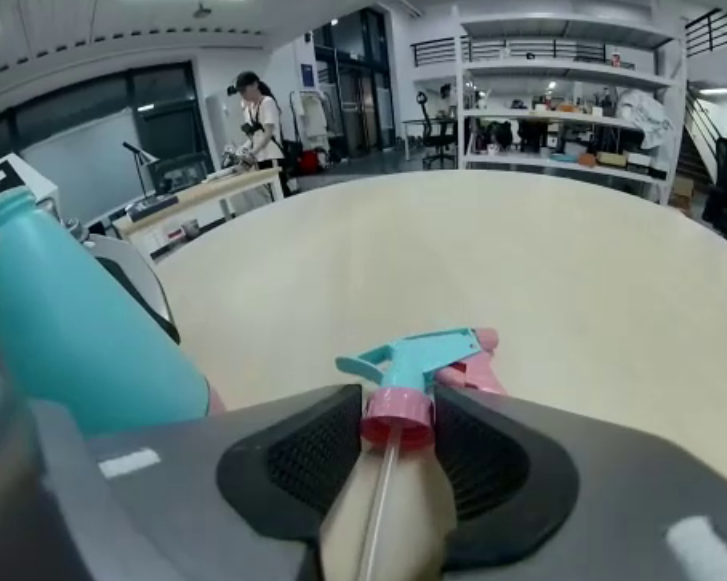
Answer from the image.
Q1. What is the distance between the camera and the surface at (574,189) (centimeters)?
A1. about 38.4 cm

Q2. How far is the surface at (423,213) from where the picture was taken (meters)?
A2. about 0.370 m

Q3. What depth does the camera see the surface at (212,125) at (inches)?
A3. about 110.3 in

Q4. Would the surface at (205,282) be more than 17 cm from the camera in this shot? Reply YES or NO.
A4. YES

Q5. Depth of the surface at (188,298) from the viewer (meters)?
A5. about 0.269 m

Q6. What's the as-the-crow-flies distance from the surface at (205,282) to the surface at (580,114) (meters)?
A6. about 2.479 m

